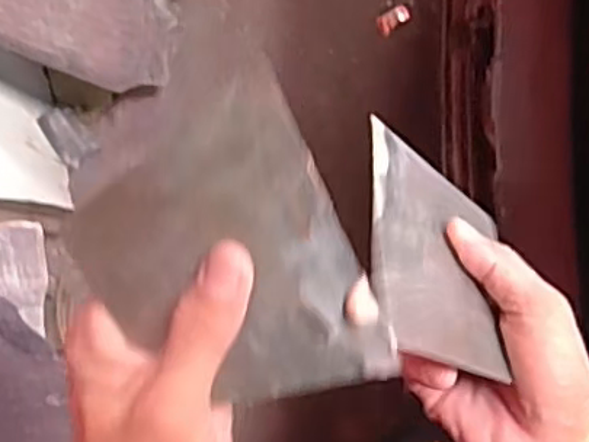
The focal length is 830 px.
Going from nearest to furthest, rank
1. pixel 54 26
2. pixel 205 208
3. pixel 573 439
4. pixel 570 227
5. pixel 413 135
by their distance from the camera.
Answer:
1. pixel 205 208
2. pixel 573 439
3. pixel 570 227
4. pixel 54 26
5. pixel 413 135

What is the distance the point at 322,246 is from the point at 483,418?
0.160 meters

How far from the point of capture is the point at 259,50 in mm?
1464

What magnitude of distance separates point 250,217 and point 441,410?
0.610 feet

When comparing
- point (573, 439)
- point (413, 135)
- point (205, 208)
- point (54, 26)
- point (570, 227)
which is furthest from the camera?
point (413, 135)

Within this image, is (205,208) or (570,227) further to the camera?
(570,227)

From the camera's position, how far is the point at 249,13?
1.471m

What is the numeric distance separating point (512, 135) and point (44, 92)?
0.982 m

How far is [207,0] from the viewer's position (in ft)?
4.842

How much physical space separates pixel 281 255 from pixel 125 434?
9.0 cm

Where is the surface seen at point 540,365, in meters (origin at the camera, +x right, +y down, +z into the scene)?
(0.121, 0.071, 0.404)

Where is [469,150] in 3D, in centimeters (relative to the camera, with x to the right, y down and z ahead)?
(18.8, -7.6, 88.7)

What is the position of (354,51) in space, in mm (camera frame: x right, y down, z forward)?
(104, -294, 1437)

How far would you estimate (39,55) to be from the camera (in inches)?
47.82

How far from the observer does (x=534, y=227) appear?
663 millimetres

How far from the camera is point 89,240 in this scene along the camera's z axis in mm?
316

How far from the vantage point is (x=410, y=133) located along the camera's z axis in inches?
56.10

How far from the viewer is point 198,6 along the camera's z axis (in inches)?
58.13

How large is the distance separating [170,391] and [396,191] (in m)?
0.176

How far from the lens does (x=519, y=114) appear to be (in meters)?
0.682

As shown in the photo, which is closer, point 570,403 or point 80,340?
point 80,340

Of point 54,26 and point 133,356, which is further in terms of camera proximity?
point 54,26

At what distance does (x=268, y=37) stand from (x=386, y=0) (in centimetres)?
21.5
